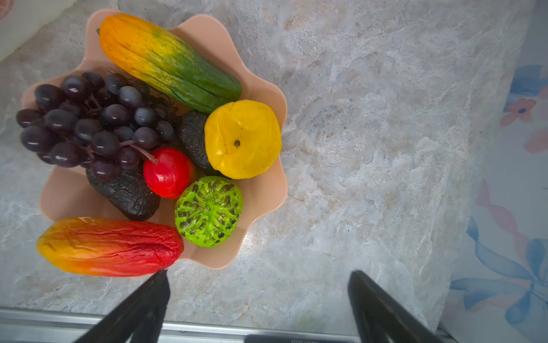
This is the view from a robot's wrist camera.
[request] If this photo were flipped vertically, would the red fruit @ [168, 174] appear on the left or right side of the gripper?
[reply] left
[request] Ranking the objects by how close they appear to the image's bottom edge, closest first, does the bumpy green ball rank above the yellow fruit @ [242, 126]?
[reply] yes
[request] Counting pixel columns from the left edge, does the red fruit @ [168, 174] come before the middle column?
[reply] yes
